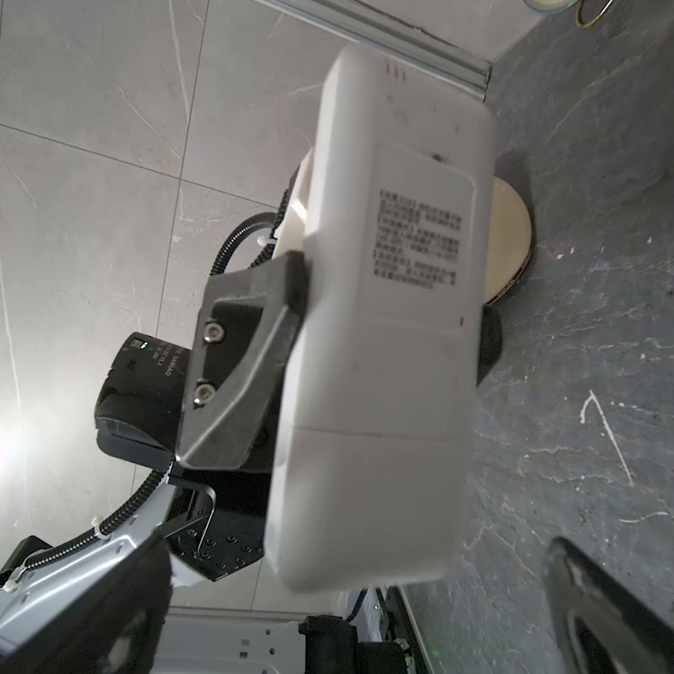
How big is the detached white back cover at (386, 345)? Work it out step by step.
True size ≈ 12.2 cm
Opposite edges: (356, 587), (421, 73)
Size in pixels = sqrt((421 - 356)^2 + (587 - 73)^2) = 518 px
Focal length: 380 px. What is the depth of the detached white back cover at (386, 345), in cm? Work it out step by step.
Distance from the camera = focal length * true size / size in pixels = 380 * 12.2 / 518 = 8.9 cm
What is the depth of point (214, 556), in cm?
23.8
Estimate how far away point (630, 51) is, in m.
0.321
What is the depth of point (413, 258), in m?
0.095
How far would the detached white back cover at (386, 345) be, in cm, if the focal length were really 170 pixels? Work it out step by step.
Distance from the camera = focal length * true size / size in pixels = 170 * 12.2 / 518 = 4.0 cm
